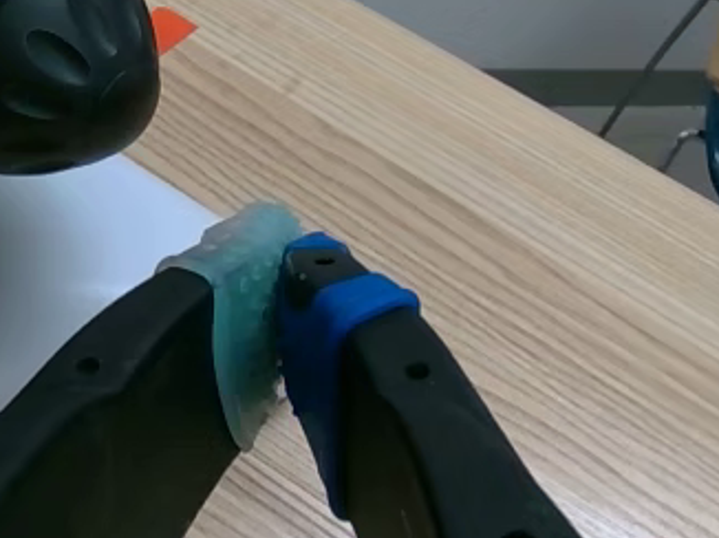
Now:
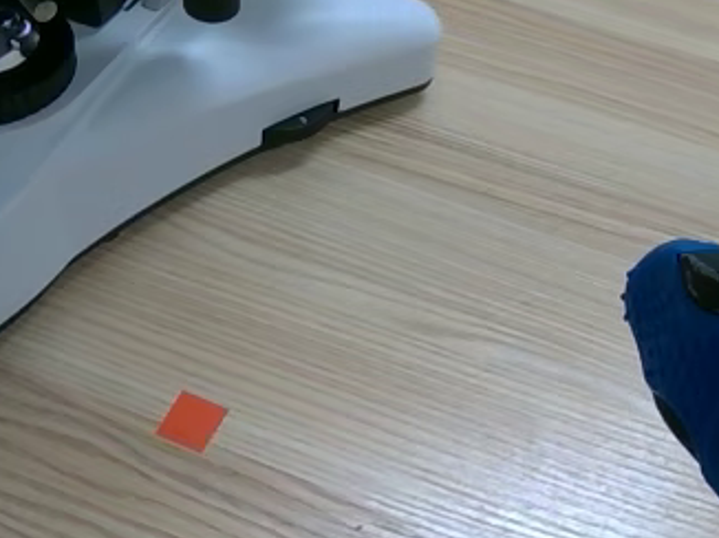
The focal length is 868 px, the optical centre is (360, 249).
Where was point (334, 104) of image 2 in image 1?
hidden
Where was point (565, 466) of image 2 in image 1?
out of view
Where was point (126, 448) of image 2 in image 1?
out of view
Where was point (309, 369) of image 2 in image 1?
out of view
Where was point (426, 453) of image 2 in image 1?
out of view
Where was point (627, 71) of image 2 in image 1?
[632, 402]
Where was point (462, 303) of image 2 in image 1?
out of view
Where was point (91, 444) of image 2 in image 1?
out of view
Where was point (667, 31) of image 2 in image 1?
out of view
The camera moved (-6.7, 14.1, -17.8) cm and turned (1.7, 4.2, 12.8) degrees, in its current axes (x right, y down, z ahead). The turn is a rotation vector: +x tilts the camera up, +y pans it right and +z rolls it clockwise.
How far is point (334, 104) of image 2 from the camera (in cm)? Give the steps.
Same point in image 1: hidden, so can't triangulate
Depth ≈ 40.3 cm
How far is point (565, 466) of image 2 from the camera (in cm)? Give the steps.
Same point in image 1: out of view, so can't triangulate
Depth ≈ 31.8 cm
